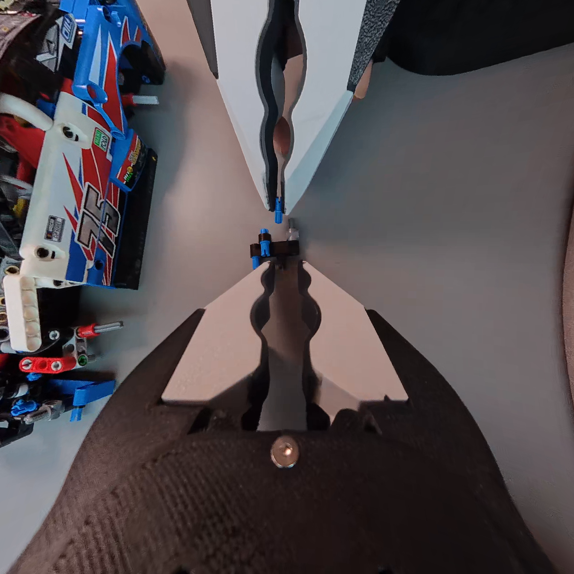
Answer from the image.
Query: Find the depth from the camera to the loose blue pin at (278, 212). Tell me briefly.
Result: Maybe 14 centimetres.
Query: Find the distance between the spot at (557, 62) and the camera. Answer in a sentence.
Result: That's 17 centimetres.
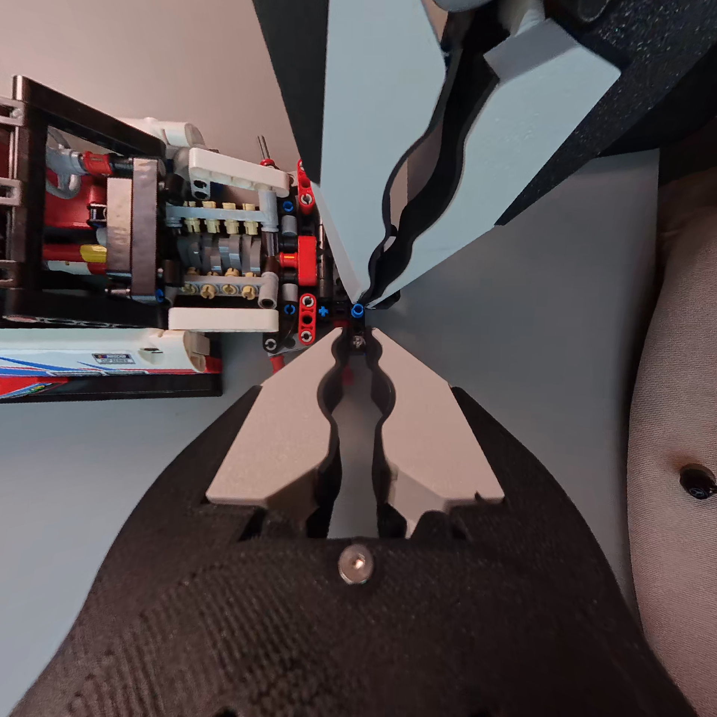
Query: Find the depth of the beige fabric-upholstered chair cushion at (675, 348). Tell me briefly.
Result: Maybe 17 centimetres.
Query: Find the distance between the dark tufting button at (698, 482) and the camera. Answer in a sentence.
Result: That's 15 centimetres.
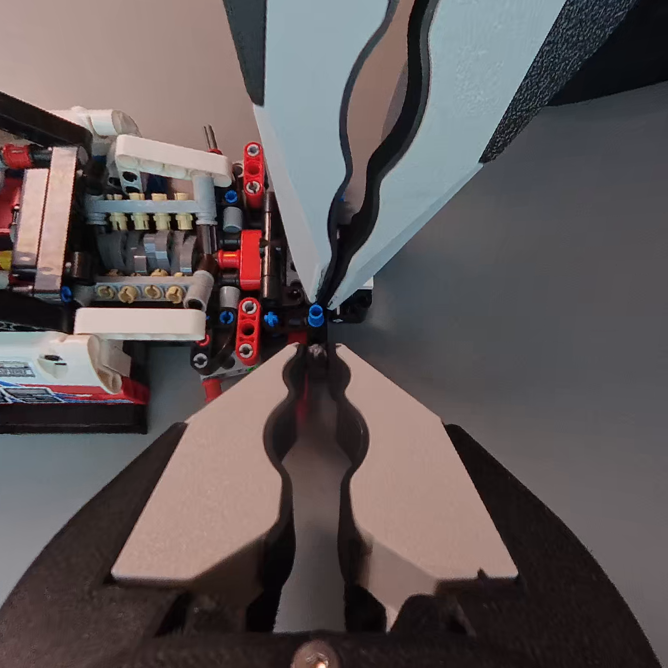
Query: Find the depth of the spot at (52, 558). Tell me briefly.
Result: Maybe 6 centimetres.
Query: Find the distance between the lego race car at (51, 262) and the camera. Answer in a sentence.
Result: That's 13 centimetres.
